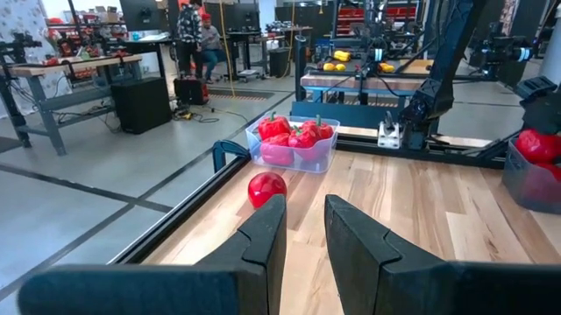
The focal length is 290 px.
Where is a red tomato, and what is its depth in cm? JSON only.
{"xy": [267, 185], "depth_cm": 47.6}
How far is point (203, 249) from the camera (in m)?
0.412
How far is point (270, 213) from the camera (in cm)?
8.6
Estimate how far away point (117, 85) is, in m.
3.219
